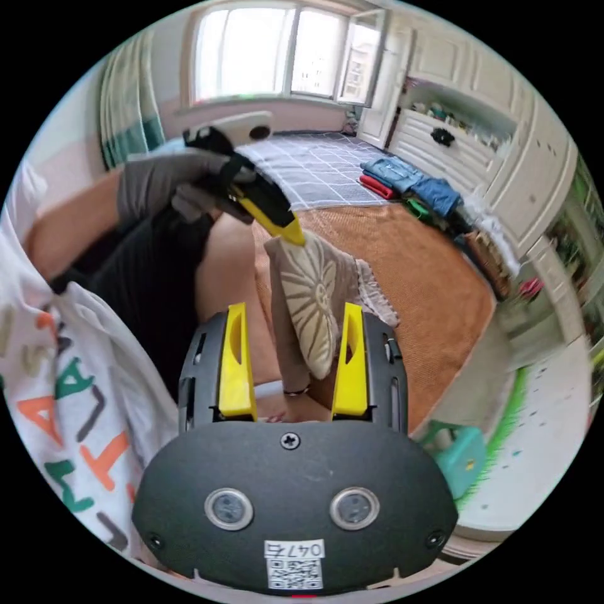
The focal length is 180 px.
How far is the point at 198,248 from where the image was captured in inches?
10.55

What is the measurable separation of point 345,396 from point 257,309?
0.264m

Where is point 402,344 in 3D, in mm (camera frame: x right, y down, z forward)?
(221, 85, 357)

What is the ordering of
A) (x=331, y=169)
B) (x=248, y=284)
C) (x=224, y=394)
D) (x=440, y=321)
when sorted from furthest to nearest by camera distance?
(x=331, y=169) → (x=440, y=321) → (x=248, y=284) → (x=224, y=394)

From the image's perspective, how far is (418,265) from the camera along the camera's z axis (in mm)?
529

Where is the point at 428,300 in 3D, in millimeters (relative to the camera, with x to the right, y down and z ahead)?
(371, -19, 454)

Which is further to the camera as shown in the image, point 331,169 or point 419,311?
point 331,169

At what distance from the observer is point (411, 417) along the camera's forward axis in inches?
11.04

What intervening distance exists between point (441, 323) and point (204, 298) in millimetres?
588

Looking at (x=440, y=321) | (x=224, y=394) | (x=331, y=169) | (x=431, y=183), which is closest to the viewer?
(x=224, y=394)

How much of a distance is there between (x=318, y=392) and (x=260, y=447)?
0.270 m

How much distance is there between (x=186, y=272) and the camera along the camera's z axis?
0.262 m

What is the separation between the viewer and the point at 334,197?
26.41 inches

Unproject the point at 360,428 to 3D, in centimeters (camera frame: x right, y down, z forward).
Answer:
(1.8, 3.8, 4.6)

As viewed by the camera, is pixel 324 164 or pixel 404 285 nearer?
pixel 404 285

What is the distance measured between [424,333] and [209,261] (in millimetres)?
510

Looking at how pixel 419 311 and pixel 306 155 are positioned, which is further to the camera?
pixel 306 155

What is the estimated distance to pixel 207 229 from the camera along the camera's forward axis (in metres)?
0.278

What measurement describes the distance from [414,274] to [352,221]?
0.954 ft

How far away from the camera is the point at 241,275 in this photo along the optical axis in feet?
0.997

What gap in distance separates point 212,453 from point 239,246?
1.055 ft

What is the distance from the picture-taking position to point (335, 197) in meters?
0.672

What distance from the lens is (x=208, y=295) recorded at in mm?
278
